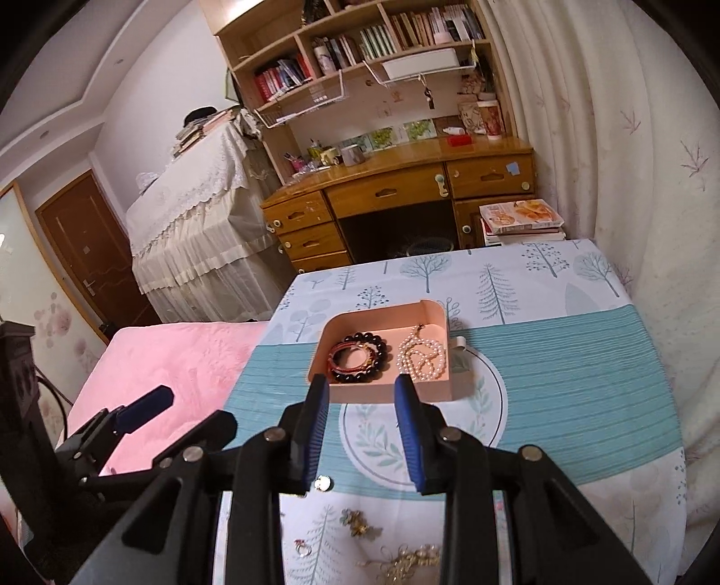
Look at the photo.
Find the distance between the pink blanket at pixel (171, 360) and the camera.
Approx. 0.823m
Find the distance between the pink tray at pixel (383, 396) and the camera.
Approx. 0.315m
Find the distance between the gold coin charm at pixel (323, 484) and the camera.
Approx. 0.266m
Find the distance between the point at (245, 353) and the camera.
Approx. 0.701m
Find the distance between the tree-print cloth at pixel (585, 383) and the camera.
Approx. 0.236m
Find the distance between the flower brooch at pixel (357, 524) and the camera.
Approx. 0.216m
